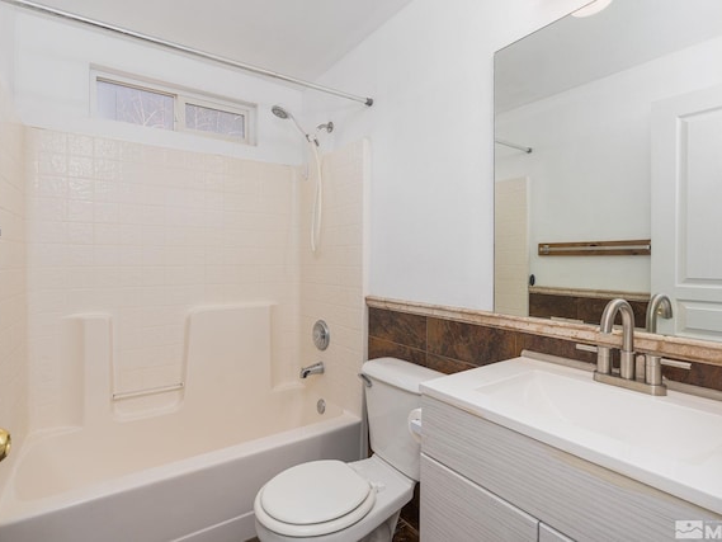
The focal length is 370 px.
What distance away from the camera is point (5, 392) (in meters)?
1.39

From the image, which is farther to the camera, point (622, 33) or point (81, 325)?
point (81, 325)

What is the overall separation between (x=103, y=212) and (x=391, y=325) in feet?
5.20

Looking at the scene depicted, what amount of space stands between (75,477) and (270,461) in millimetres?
947

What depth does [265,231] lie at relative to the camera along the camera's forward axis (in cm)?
242

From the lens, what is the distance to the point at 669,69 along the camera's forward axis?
1.03 m

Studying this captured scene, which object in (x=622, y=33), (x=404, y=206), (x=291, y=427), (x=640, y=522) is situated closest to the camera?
(x=640, y=522)

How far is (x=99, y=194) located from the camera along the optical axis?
1.88m

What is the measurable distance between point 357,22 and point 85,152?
1.50 m

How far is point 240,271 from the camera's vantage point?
232cm

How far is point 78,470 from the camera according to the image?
1.71 metres

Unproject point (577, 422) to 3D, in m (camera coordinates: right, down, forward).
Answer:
(0.57, 0.40, 1.02)

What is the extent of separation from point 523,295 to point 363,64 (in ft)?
4.80

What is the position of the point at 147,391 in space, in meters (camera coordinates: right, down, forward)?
(-1.17, 0.66, 2.01)

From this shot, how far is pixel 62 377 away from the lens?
1805 mm

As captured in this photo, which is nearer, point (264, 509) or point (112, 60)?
point (264, 509)

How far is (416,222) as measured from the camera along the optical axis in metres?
1.68

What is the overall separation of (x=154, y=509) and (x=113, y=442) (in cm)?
70

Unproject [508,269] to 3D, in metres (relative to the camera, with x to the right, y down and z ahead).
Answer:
(0.52, 0.00, 1.36)

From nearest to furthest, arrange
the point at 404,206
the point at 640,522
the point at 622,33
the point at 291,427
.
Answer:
the point at 640,522, the point at 622,33, the point at 404,206, the point at 291,427

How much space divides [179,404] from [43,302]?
0.85m

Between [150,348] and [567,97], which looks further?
[150,348]

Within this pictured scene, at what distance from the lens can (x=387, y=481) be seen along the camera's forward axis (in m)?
1.41
